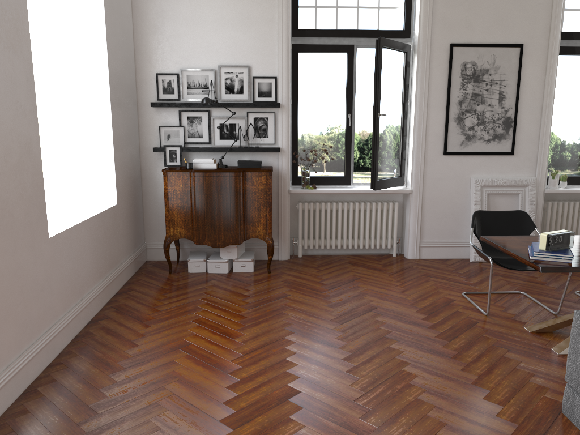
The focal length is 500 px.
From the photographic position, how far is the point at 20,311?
3.22 m

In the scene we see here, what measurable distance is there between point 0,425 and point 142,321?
1605mm

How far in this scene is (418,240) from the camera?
645 centimetres

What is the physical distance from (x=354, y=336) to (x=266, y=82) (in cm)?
333

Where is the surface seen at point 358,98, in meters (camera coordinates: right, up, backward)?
(1.28, 2.43, -9.36)

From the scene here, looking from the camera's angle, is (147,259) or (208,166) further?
(147,259)

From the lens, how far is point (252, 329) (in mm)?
4228

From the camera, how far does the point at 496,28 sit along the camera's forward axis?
236 inches

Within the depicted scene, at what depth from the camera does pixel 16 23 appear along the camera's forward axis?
10.5 ft

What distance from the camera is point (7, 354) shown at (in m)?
3.05

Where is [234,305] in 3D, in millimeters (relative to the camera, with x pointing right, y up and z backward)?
(-534, -733, -4810)

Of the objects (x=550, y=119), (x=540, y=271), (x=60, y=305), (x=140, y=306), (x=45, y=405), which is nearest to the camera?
(x=45, y=405)

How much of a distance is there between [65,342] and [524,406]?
328cm

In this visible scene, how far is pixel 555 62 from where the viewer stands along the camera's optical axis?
239 inches

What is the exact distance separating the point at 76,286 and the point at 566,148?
611cm

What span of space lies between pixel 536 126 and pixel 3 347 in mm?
6097

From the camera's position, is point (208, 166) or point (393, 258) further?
point (393, 258)

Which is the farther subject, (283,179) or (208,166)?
(283,179)

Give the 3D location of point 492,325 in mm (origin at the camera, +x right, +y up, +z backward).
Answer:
(1740, -838, -4315)

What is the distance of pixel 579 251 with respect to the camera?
12.5 feet

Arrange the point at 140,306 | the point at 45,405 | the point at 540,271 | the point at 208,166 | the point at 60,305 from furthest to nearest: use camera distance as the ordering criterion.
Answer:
1. the point at 208,166
2. the point at 140,306
3. the point at 60,305
4. the point at 540,271
5. the point at 45,405

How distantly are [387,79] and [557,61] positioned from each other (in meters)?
2.13

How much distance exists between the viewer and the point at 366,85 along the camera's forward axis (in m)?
9.32
